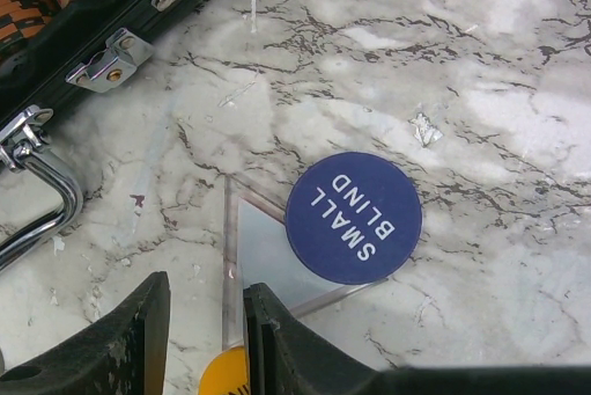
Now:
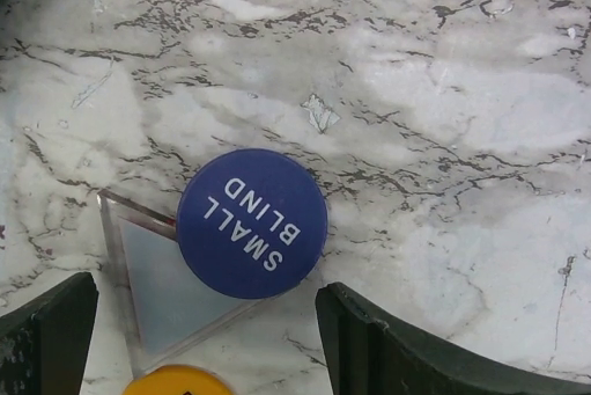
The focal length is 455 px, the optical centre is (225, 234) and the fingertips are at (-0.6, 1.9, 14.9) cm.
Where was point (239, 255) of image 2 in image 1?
[337, 242]
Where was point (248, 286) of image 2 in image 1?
[340, 271]
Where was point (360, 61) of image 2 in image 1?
[466, 88]
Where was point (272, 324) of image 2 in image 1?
[356, 320]
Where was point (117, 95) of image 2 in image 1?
[256, 100]
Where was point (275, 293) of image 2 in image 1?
[364, 282]
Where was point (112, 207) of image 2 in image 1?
[235, 190]
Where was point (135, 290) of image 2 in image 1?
[240, 266]
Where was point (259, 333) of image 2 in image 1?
[343, 326]
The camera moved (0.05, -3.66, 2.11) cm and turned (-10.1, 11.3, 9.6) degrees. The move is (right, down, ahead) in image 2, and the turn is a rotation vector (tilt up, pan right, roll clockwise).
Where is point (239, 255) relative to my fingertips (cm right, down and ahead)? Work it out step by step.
Match in image 1: (337, 242)
Lens distortion: small
With the camera's turn undone = (337, 242) rotated by (10.1, -11.3, -9.6) degrees = (239, 151)
Parallax in y = 151 - 255 = -104 px
Pixels from centre = 151 - 234 = -83 px
Depth = (focal length * move down - pixels from centre * move ahead) / parallax = (455 * (-3.66) - (-83) * 2.11) / (-104) = (-1665.3 - (-175.13)) / (-104) = -1490.17 / (-104) = 14.3 cm
Right of the camera = (x - centre x) * depth / focal length = (239 - 225) * 14.3 / 455 = 0.4 cm
Down from the camera = (y - centre y) * depth / focal length = (255 - 234) * 14.3 / 455 = 0.7 cm
From the fingertips = (right, down, depth) - fingertips = (0.4, 0.7, 14.3) - (-0.6, 1.9, 14.9) = (1.0, -1.2, -0.6) cm
Between the fingers? maybe
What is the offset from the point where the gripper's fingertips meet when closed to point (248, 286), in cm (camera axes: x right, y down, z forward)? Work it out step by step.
Match in image 1: (340, 271)
Lens distortion: small
With the camera's turn undone = (340, 271) rotated by (10.1, -11.3, -9.6) degrees = (246, 179)
Parallax in y = 179 - 286 = -107 px
Pixels from centre = 179 - 234 = -55 px
Depth = (focal length * move down - pixels from centre * move ahead) / parallax = (455 * (-3.66) - (-55) * 2.11) / (-107) = (-1665.3 - (-116.05)) / (-107) = -1549.25 / (-107) = 14.5 cm
Right of the camera = (x - centre x) * depth / focal length = (248 - 225) * 14.5 / 455 = 0.7 cm
Down from the camera = (y - centre y) * depth / focal length = (286 - 234) * 14.5 / 455 = 1.7 cm
From the fingertips = (right, down, depth) - fingertips = (0.7, 1.7, 14.5) - (-0.6, 1.9, 14.9) = (1.3, -0.2, -0.4) cm
Between the fingers? yes
